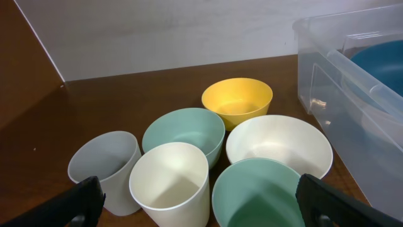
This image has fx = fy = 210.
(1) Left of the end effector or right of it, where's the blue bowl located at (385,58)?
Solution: right
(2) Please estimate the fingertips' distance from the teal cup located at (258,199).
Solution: 14.1 centimetres
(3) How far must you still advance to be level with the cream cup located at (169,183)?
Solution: 10.5 centimetres
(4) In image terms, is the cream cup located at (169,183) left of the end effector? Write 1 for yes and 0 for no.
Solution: 1
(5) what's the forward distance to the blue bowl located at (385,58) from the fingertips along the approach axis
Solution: 26.4 centimetres
